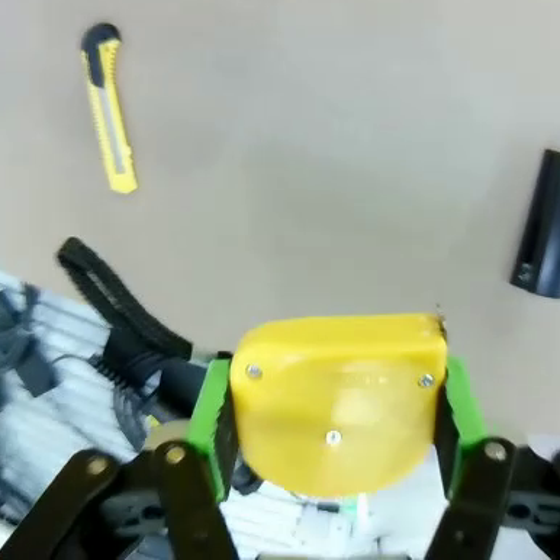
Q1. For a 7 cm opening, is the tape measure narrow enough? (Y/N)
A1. Y

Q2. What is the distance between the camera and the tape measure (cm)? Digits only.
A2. 12.4

